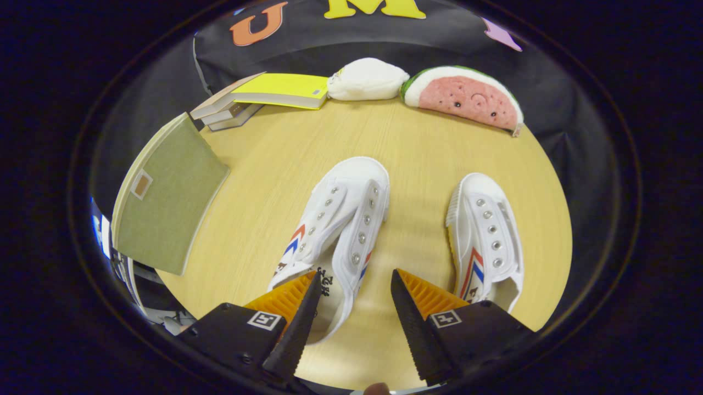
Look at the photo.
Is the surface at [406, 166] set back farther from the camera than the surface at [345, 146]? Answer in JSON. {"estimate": false}
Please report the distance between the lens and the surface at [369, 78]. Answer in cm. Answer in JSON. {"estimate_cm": 29.5}
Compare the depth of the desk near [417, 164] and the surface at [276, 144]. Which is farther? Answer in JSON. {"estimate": "surface at [276, 144]"}
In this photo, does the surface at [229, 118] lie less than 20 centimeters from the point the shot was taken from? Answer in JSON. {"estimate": false}
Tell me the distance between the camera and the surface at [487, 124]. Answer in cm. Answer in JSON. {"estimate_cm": 29.3}
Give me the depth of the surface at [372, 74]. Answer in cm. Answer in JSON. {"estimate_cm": 29.0}
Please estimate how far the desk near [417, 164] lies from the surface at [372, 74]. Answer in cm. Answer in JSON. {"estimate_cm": 26.8}
